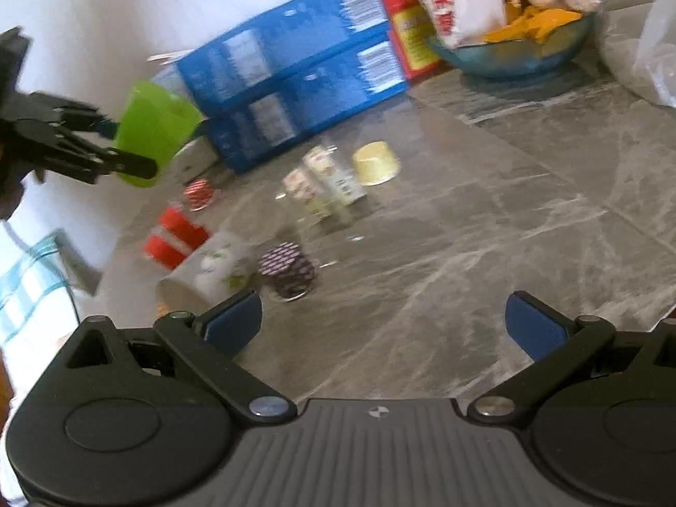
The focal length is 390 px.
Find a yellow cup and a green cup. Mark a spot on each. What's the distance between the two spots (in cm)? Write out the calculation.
Yellow cup: at (376, 162), depth ≈ 39.3 cm
Green cup: at (158, 122), depth ≈ 26.2 cm
Gap across the image ≈ 17.1 cm
Depth gap = 39.3 - 26.2 = 13.1 cm
Total distance = √(gap across the image² + depth gap²) = √(17.1² + 13.1²) = 21.5 cm
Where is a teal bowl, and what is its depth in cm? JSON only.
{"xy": [516, 59], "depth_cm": 41.5}
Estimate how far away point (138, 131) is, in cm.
25.9
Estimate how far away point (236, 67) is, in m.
0.49
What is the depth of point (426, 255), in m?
0.29
